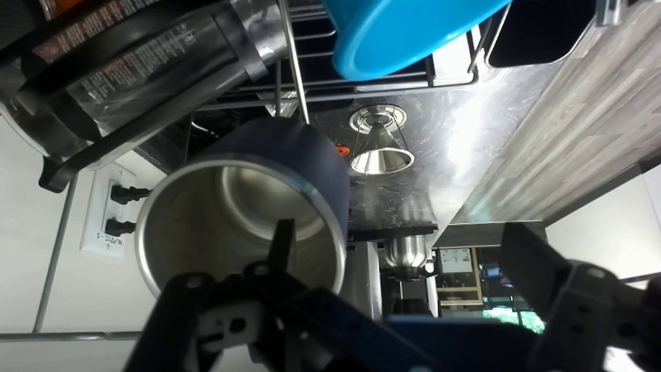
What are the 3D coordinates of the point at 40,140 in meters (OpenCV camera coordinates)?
(-0.186, -0.030, 0.243)

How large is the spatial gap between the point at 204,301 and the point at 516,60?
0.27 m

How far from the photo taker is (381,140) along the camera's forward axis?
24.95 inches

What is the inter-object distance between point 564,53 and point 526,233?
0.19m

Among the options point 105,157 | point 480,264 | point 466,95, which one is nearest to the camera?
point 105,157

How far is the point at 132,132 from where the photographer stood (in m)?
0.26

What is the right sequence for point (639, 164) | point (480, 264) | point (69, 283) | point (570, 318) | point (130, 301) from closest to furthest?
1. point (570, 318)
2. point (69, 283)
3. point (130, 301)
4. point (639, 164)
5. point (480, 264)

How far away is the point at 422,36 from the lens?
7.70 inches

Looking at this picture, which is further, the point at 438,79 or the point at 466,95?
the point at 466,95

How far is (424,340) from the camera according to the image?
0.09 meters

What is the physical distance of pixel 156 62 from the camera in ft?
0.77

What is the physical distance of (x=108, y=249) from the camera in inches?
18.42

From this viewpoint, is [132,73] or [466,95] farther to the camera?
[466,95]

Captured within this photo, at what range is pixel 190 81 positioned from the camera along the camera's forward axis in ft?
0.83

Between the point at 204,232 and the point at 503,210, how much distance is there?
468.5cm

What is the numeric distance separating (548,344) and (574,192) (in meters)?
4.38

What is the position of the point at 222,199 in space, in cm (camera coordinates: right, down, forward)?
(-6.7, 0.7, 23.6)

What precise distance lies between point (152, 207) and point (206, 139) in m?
0.53

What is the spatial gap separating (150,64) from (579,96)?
249.6cm

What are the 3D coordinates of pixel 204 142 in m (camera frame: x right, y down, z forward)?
(-0.223, -0.081, 0.675)

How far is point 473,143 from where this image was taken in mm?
763

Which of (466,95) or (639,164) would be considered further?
(639,164)

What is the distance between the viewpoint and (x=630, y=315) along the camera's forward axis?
112 mm
